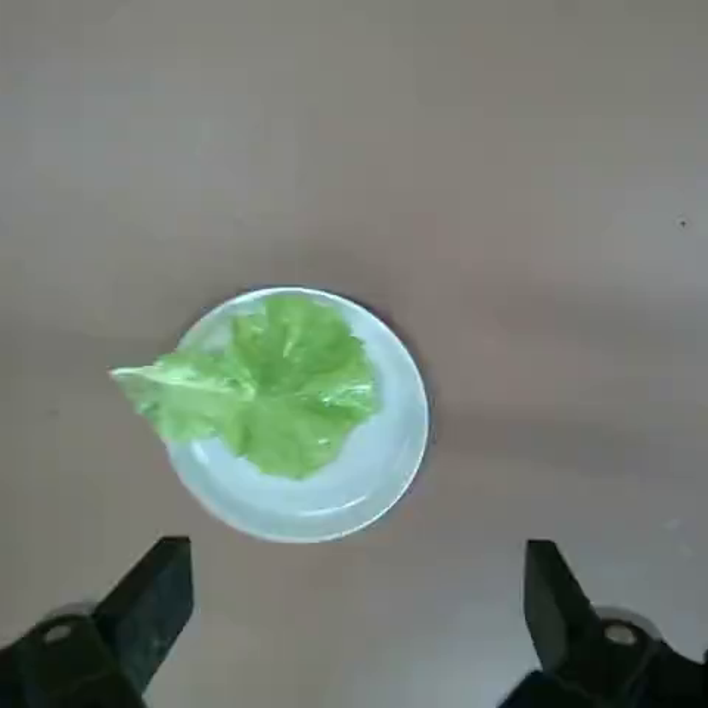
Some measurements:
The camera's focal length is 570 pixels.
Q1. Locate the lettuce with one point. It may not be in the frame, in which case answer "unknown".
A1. 260,381

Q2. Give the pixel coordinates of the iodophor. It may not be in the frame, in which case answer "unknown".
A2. unknown

